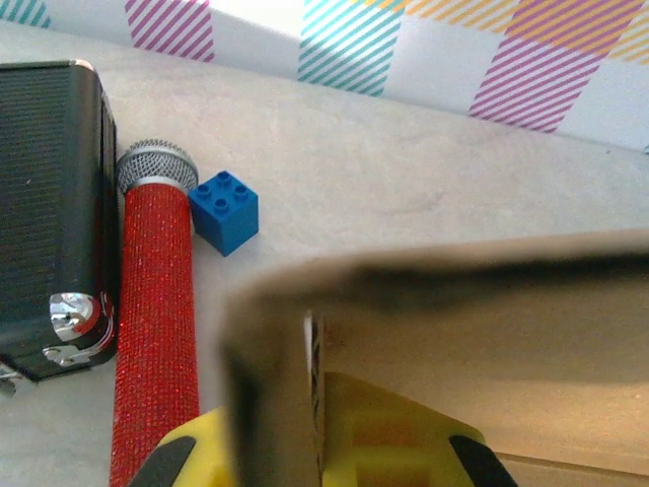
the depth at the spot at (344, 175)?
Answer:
around 326 mm
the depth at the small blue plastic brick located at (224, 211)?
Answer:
around 240 mm
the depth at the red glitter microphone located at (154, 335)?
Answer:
around 192 mm
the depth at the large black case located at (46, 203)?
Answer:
around 196 mm
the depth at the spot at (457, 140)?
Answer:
around 369 mm
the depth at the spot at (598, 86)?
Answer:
around 353 mm
